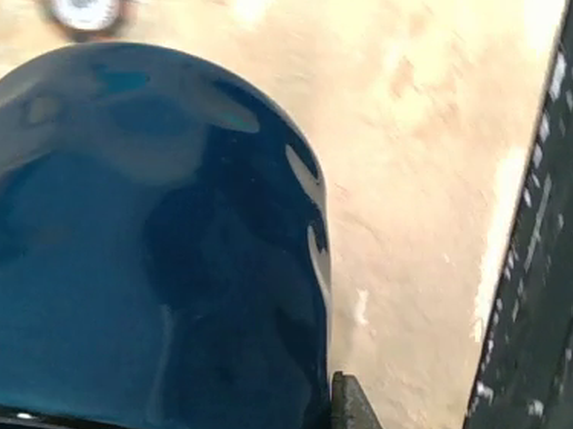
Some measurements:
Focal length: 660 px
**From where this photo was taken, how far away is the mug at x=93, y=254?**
0.094 metres

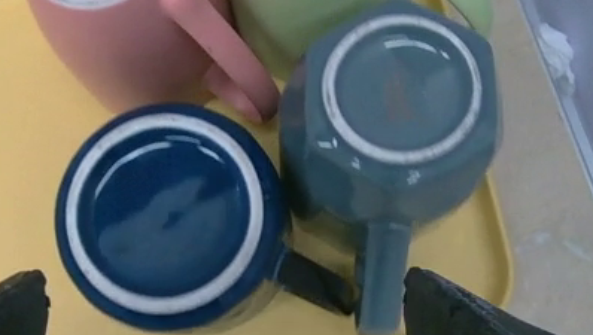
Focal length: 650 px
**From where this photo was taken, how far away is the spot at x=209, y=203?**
0.224 metres

